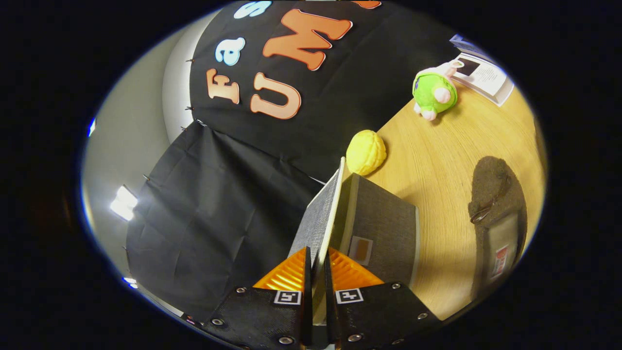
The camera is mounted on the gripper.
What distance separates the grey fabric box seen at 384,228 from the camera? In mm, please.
197
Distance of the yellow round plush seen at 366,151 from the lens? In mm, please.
460
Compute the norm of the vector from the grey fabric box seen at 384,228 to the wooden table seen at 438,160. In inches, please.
8.9
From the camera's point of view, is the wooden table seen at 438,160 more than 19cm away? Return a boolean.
True
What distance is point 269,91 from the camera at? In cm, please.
67.0
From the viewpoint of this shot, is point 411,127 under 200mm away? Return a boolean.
False
